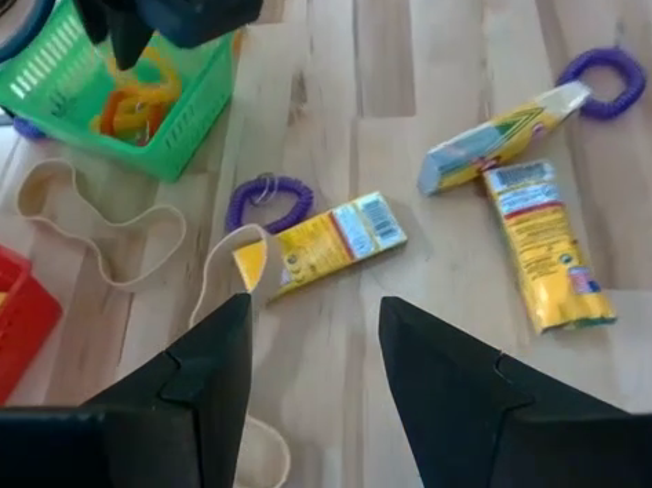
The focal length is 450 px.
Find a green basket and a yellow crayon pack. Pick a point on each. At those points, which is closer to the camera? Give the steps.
Green basket: at (51, 83), depth ≈ 34.4 cm
Yellow crayon pack: at (565, 299), depth ≈ 21.4 cm
Depths: 21.4 < 34.4
Closer: yellow crayon pack
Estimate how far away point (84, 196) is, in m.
0.33
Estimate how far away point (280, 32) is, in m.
0.36
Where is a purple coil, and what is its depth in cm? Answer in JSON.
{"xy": [611, 58], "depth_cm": 28.4}
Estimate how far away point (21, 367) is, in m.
0.27
